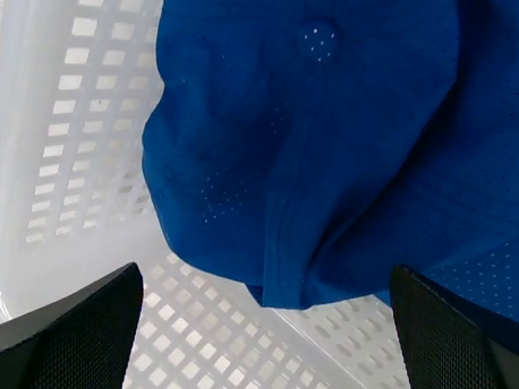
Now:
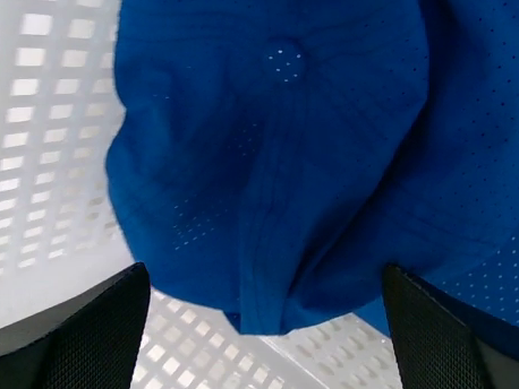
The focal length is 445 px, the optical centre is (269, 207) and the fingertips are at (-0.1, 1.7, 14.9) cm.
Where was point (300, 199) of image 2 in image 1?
[327, 173]
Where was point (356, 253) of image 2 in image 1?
[378, 228]
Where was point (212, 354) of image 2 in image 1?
[233, 330]
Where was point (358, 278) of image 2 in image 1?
[381, 256]
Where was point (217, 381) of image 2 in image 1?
[237, 356]
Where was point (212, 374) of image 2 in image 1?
[233, 349]
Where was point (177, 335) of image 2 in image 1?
[200, 309]
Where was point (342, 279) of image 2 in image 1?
[364, 253]
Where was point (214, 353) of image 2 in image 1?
[235, 329]
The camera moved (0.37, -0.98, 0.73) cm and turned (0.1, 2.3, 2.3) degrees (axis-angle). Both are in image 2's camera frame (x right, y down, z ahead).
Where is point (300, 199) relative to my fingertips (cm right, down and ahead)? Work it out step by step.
Same point in image 1: (327, 173)
Lens distortion: small
Without the rotation = (327, 173) rotated by (-0.1, -2.3, -2.3) degrees = (308, 172)
Disparity in y = 172 - 199 = -27 px
Pixels from centre = 172 - 207 = -35 px
Depth = (focal length × move down - pixels from centre × move ahead) / disparity = (445 × (-0.98) - (-35) × 0.73) / (-27) = (-436.1 - (-25.55)) / (-27) = -410.55 / (-27) = 15.2 cm
Right of the camera = (x - centre x) × depth / focal length = (300 - 269) × 15.2 / 445 = 1.1 cm
Down from the camera = (y - centre y) × depth / focal length = (199 - 207) × 15.2 / 445 = -0.3 cm
From the fingertips = (right, down, depth) - fingertips = (1.1, -0.3, 15.2) - (-0.1, 1.7, 14.9) = (1.2, -2.0, 0.3) cm
Between the fingers? no
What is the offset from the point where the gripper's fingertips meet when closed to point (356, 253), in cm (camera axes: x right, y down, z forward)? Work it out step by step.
Same point in image 1: (378, 228)
Lens distortion: small
Without the rotation = (378, 228) rotated by (-0.1, -2.3, -2.3) degrees = (360, 225)
Disparity in y = 225 - 253 = -28 px
Pixels from centre = 225 - 207 = 18 px
Depth = (focal length × move down - pixels from centre × move ahead) / disparity = (445 × (-0.98) - 18 × 0.73) / (-28) = (-436.1 - 13.14) / (-28) = -449.24 / (-28) = 16.0 cm
Right of the camera = (x - centre x) × depth / focal length = (356 - 269) × 16.0 / 445 = 3.1 cm
Down from the camera = (y - centre y) × depth / focal length = (253 - 207) × 16.0 / 445 = 1.7 cm
From the fingertips = (right, down, depth) - fingertips = (3.1, 1.7, 16.0) - (-0.1, 1.7, 14.9) = (3.2, 0.0, 1.1) cm
Between the fingers? maybe
